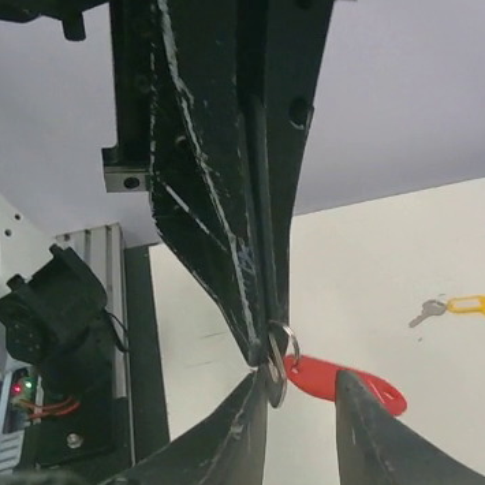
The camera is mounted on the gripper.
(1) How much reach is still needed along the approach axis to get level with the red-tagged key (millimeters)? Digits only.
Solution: 13
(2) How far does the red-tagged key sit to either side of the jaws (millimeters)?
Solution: right 4
